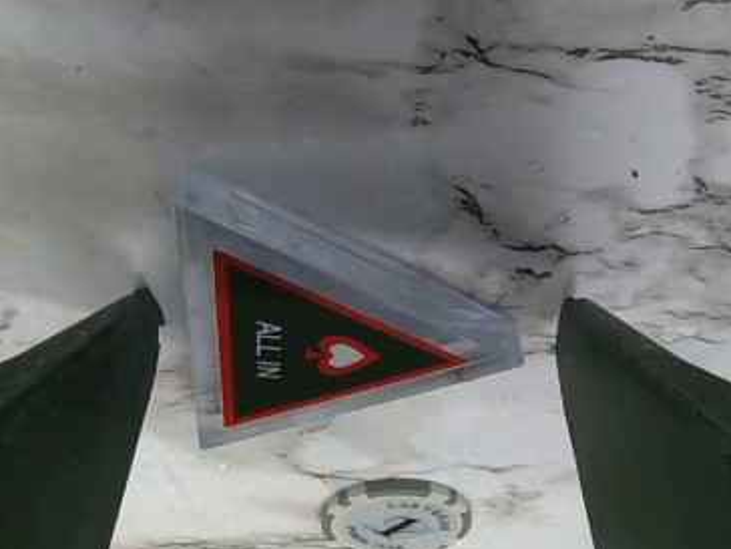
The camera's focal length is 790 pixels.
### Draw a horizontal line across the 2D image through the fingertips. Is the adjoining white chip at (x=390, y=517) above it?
no

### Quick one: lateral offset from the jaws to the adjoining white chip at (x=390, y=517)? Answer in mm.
7 millimeters right

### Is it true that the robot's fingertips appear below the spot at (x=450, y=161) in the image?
yes

